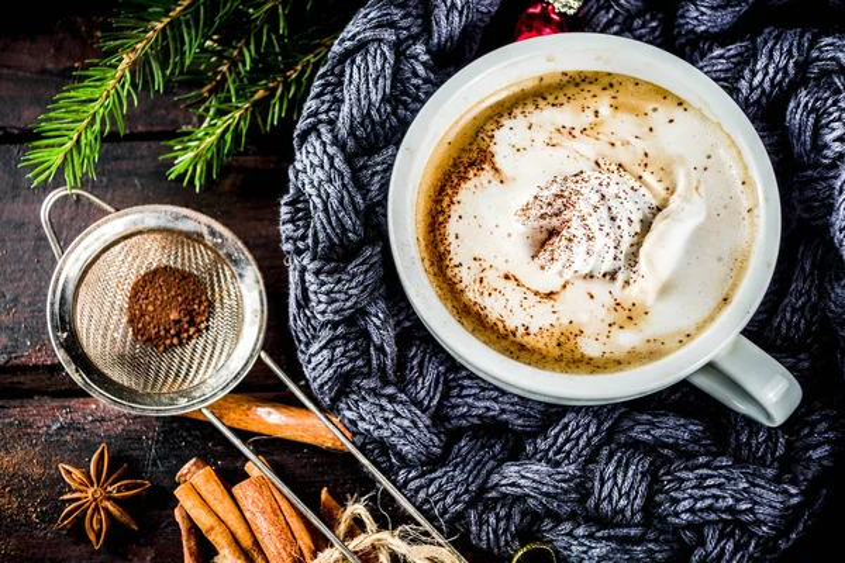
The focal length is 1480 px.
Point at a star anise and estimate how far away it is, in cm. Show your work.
Location: (97, 497)
Opposite edges: (95, 548), (107, 448)
Span in the image = √((107 - 95)² + (548 - 448)²) = 101 px
Actual span ≈ 3.3 cm
Distance from the camera = focal length × actual span / span in the image = 1480 × 3.3 / 101 = 48.4 cm
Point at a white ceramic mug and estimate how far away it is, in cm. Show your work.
Location: (695, 359)
Opposite edges: (449, 80), (782, 421)
Span in the image = √((782 - 449)² + (421 - 80)²) = 477 px
Actual span ≈ 14.2 cm
Distance from the camera = focal length × actual span / span in the image = 1480 × 14.2 / 477 = 44.1 cm
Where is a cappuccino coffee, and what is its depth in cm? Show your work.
Location: (585, 221)
Opposite edges: (416, 218), (756, 221)
Span in the image = √((756 - 416)² + (221 - 218)²) = 340 px
Actual span ≈ 10.1 cm
Distance from the camera = focal length × actual span / span in the image = 1480 × 10.1 / 340 = 44.0 cm
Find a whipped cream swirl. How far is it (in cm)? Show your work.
Location: (592, 223)
Opposite edges: (521, 223), (656, 214)
Span in the image = √((656 - 521)² + (223 - 214)²) = 135 px
Actual span ≈ 4.0 cm
Distance from the camera = focal length × actual span / span in the image = 1480 × 4.0 / 135 = 43.9 cm
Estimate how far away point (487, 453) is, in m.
0.464
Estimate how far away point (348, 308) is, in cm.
45.2
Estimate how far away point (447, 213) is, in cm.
44.7
